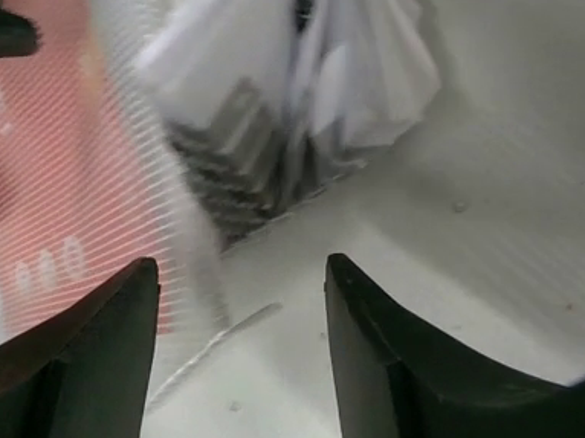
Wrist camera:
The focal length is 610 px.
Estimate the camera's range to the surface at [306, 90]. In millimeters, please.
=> 111 mm
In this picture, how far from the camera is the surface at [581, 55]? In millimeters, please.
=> 121 mm
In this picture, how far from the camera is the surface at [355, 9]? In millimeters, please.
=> 108 mm
